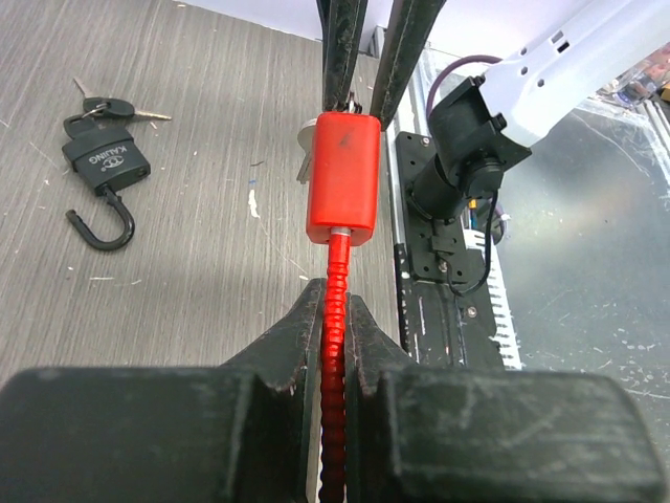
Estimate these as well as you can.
- If I'm looking through this camera, how far away is the spot at pixel (44, 107) (inches)? Tell me briefly.
- The spot at pixel (44, 107) sits about 15.3 inches away.
- Depth to the spot at pixel (507, 140), please. Use inches. Tell me briefly.
- I'd estimate 13.5 inches.
- How much more depth does the spot at pixel (634, 169) have than the spot at pixel (353, 367) (inches)? Tell me briefly.
- That's about 22.6 inches.
